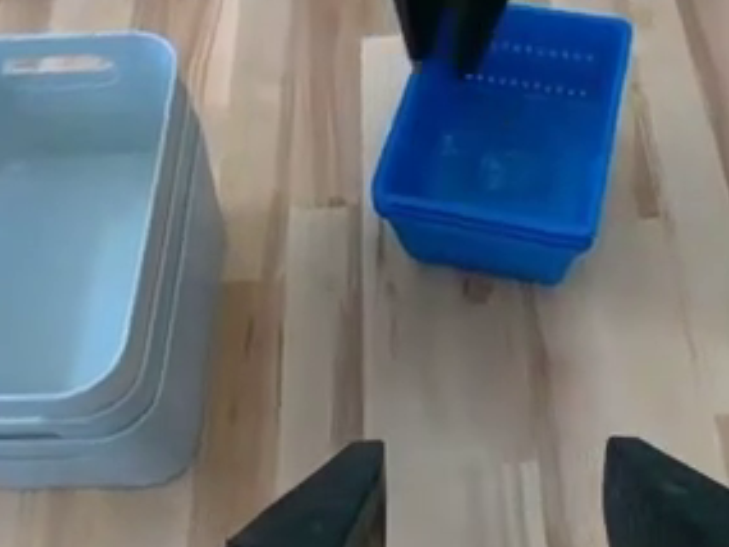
> At what distance from the camera does the spot at column 108, row 108 appear? Tell me briefly.
Approximately 17.8 inches.
> At what distance from the camera does the spot at column 267, row 333 appear? Tell me briefly.
Approximately 18.3 inches.
> At what distance from the camera does the spot at column 704, row 52 appear? Tell me briefly.
Approximately 21.6 inches.
> At what distance from the camera does the spot at column 702, row 453 appear? Tell me briefly.
Approximately 15.8 inches.
> At what distance from the camera does the spot at column 182, row 300 appear? Tell me briefly.
Approximately 15.8 inches.
> At what distance from the camera does the spot at column 139, row 530 appear? Tell me briefly.
Approximately 16.1 inches.
> What is the direct line distance between the spot at column 108, row 108 and the spot at column 702, row 453? Answer in a sentence.
My estimate is 14.0 inches.
> How far away does the spot at column 374, row 221 sit from the point where this was shot? Tell me briefly.
Roughly 19.6 inches.
